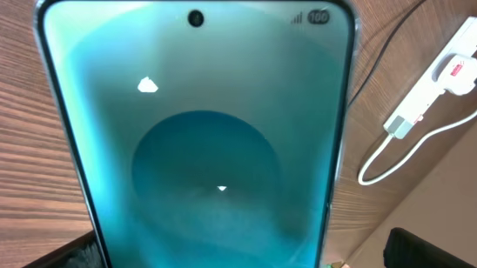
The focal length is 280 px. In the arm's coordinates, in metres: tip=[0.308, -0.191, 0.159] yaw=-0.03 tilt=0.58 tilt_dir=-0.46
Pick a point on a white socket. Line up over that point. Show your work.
White socket: at (439, 77)
Going straight down, the gripper lands at: (248, 243)
Error right in the picture ≈ 0.413 m
Error up in the picture ≈ -0.099 m (measured parallel to the ground, though from here the point appears above the landing spot)
Picture right, in the arm's axes = (cos(yaw), sin(yaw)) = (cos(-0.03), sin(-0.03)) = (1.000, -0.030)
Picture up, in the arm's axes = (-sin(yaw), cos(yaw)) = (0.030, 1.000)
Move = error right · picture right + error up · picture up = 0.413 · (1.000, -0.030) + (-0.099) · (0.030, 1.000) = (0.410, -0.111) m
Target = tip + move = (0.308, -0.191) + (0.410, -0.111) = (0.718, -0.302) m
Distance to move = √(0.410² + (-0.111)²) = 0.425 m
Lined up before the move (within 0.02 m)? 0.425 ≥ 0.02, so no
